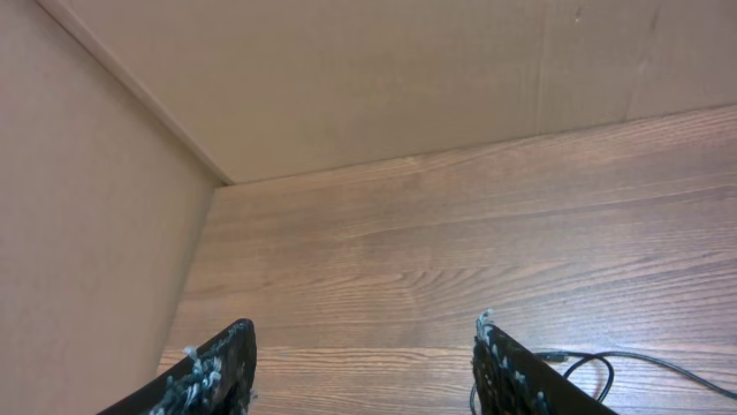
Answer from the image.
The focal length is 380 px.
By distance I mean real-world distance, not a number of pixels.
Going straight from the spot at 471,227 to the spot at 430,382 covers 10.2 inches.
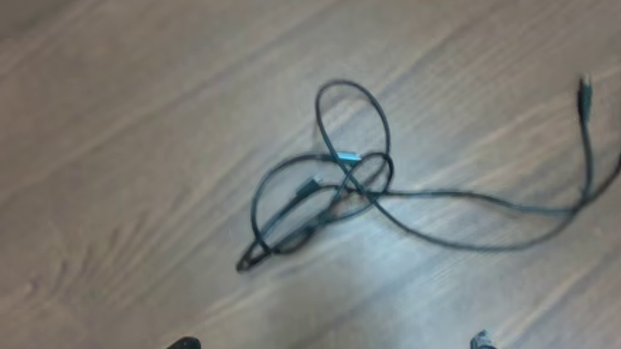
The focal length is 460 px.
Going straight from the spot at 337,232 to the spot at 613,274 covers 11.0 inches.
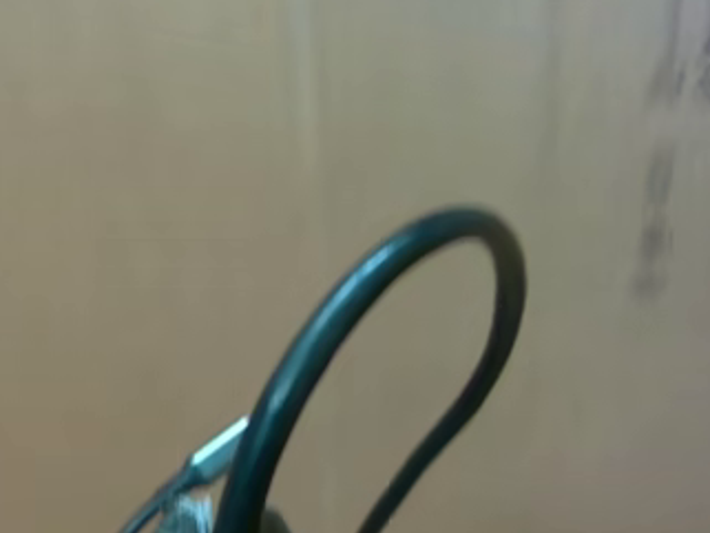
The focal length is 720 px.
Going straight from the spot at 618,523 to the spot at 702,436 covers 3.1 inches.
